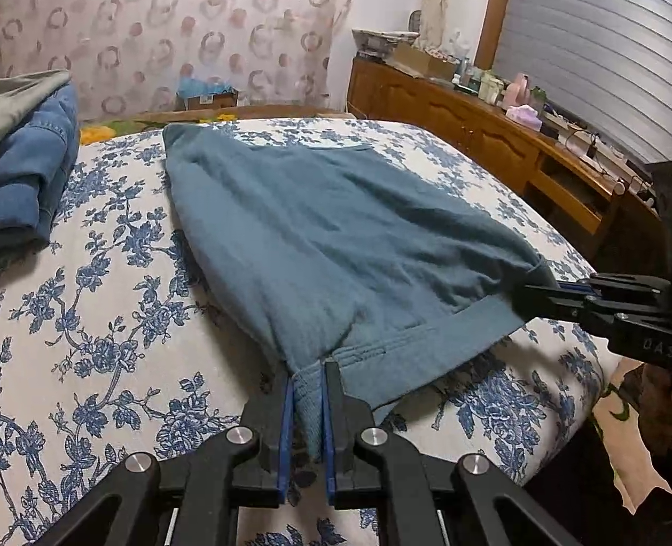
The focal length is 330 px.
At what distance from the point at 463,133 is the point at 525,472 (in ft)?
5.124

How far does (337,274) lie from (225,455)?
0.392ft

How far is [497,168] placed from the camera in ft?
4.242

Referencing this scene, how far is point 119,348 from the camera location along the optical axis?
0.472 ft

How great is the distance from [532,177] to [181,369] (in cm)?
142.6

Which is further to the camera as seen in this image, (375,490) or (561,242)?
(561,242)

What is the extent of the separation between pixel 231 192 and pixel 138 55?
6.191 feet

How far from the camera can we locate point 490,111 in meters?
1.259

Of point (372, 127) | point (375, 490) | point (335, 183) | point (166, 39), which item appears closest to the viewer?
point (375, 490)

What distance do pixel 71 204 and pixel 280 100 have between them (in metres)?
1.975

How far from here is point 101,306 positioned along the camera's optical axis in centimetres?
15.9

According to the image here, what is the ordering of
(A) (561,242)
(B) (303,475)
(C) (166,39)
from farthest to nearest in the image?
(C) (166,39) → (A) (561,242) → (B) (303,475)

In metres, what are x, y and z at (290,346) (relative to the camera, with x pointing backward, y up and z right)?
(-0.130, -0.029, -0.018)

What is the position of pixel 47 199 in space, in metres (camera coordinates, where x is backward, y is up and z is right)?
(-0.185, 0.065, -0.226)

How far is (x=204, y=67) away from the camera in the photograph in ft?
5.082

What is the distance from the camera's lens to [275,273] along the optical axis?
15.6 cm

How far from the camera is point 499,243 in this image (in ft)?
0.649

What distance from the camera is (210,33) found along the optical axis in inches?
56.31

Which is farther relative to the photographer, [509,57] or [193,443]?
[509,57]

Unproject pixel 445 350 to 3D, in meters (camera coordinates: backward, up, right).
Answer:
(-0.151, -0.037, 0.053)

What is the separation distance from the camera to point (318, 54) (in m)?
1.790

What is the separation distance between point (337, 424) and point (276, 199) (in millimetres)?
163

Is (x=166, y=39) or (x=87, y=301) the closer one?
(x=87, y=301)
